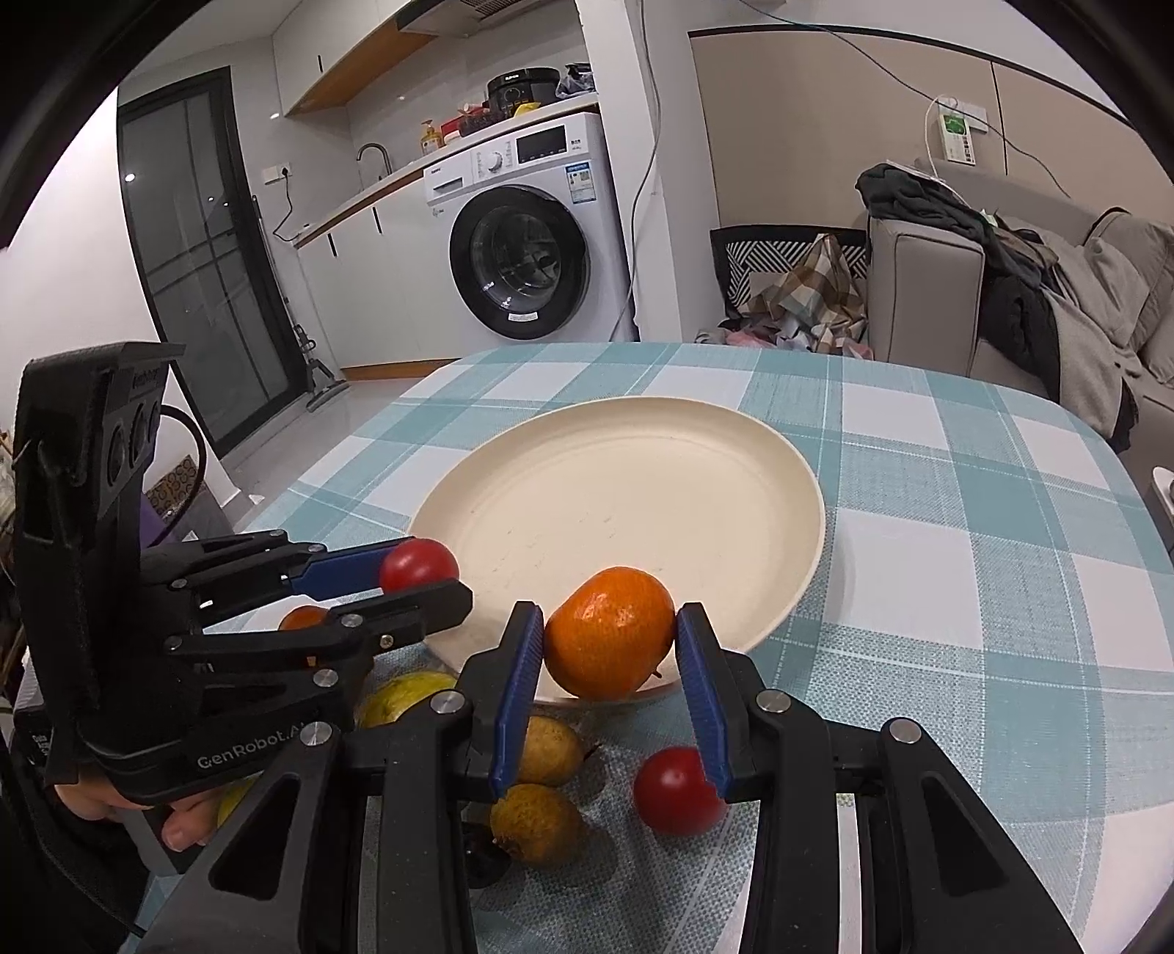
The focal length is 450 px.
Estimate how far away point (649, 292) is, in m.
1.102
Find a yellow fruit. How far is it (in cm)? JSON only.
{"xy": [400, 694], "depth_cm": 12.1}
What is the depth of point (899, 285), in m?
0.613
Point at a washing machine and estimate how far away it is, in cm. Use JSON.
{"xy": [529, 243], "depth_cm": 133.6}
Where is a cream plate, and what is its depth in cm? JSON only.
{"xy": [661, 470], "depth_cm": 25.0}
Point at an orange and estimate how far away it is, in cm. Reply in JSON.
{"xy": [610, 643], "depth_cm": 10.8}
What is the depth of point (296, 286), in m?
1.687
